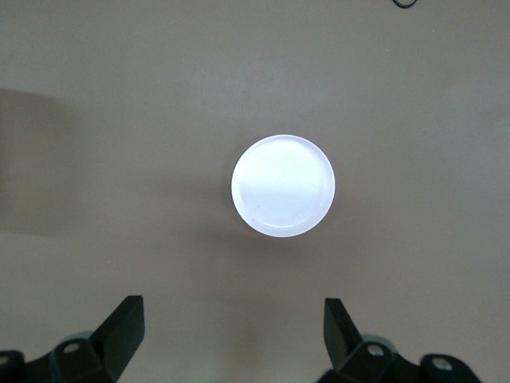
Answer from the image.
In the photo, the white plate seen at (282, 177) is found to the right of the gripper.
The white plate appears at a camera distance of 55.9 cm.
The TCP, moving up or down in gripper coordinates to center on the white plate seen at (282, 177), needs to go 4.1 cm up.
